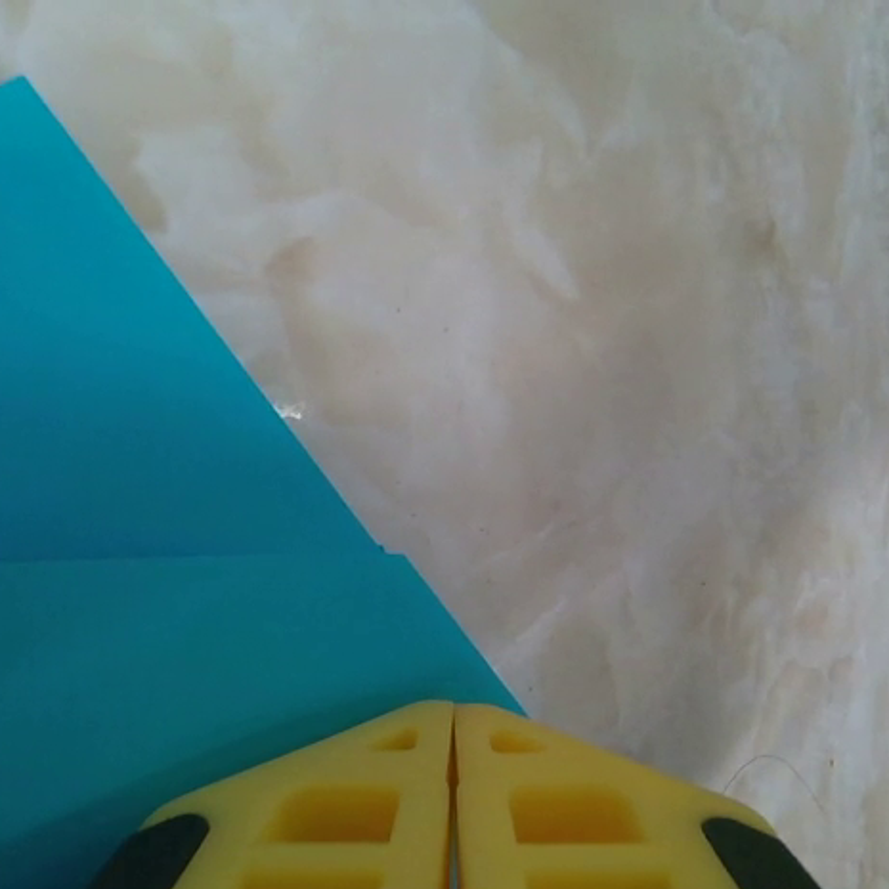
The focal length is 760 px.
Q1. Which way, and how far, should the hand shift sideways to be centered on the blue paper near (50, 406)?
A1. 3.6 cm left

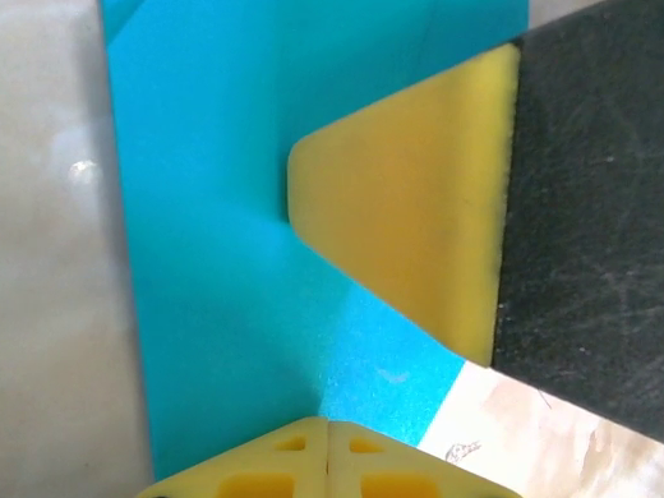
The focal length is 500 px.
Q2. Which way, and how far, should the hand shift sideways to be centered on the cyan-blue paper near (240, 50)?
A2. 1.3 cm left

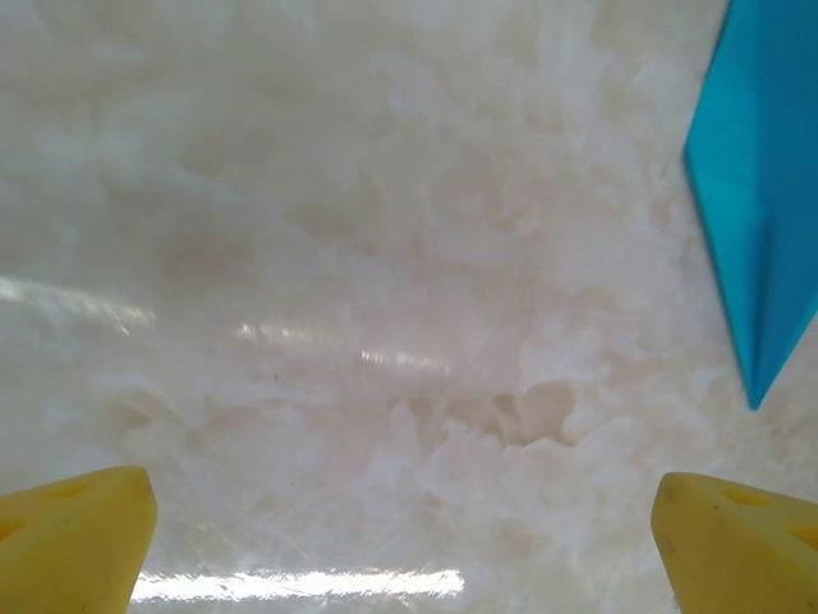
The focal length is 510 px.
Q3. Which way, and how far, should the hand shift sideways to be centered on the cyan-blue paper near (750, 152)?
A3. 17.1 cm right

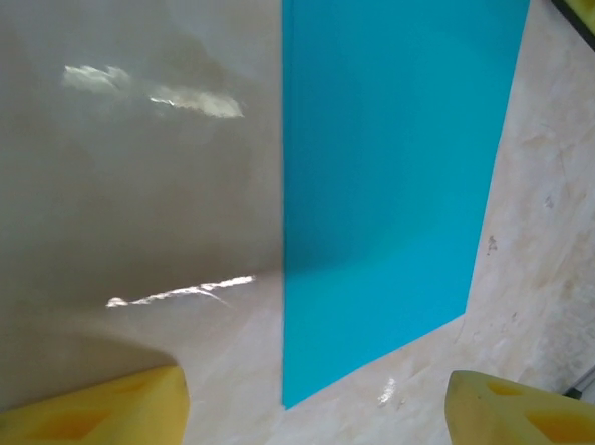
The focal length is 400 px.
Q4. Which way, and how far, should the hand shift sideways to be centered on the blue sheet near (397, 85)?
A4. 2.1 cm right

